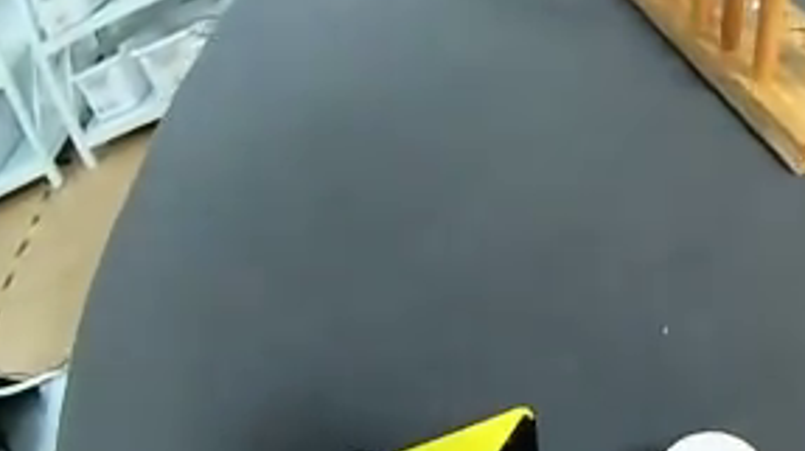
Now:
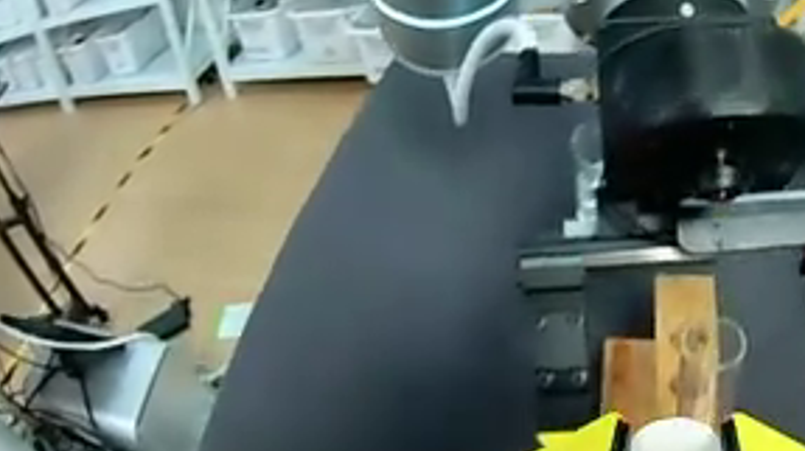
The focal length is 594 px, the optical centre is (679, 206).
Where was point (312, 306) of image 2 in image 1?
[260, 40]
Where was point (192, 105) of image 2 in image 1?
[55, 188]
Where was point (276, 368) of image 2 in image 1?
[226, 87]
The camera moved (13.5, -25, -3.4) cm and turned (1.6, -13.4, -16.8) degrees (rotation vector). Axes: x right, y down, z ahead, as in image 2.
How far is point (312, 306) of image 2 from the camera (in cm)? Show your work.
Match in image 1: (260, 40)
Lens distortion: too large to triangulate
Estimated depth ≈ 40.8 cm
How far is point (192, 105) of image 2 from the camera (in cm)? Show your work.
Match in image 1: (55, 188)
Lens distortion: too large to triangulate
Estimated depth ≈ 191.0 cm
